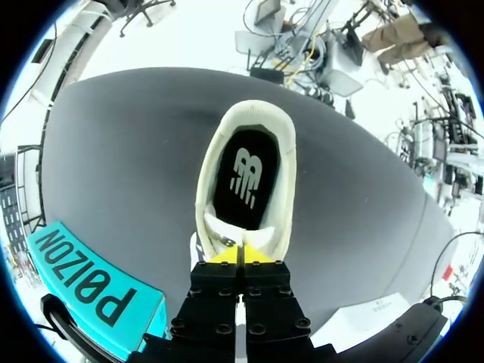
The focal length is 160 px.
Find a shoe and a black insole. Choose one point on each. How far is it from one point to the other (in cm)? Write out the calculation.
Shoe: pixel (243, 178), depth ≈ 16.5 cm
Black insole: pixel (249, 162), depth ≈ 16.3 cm
Gap in the image plane ≈ 1.8 cm
Depth gap = 16.5 - 16.3 = 0.2 cm
Total distance = √(gap in the image plane² + depth gap²) = √(1.8² + 0.2²) = 1.8 cm
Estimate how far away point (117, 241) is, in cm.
21.9
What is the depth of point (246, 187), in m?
0.166
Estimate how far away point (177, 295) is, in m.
0.235
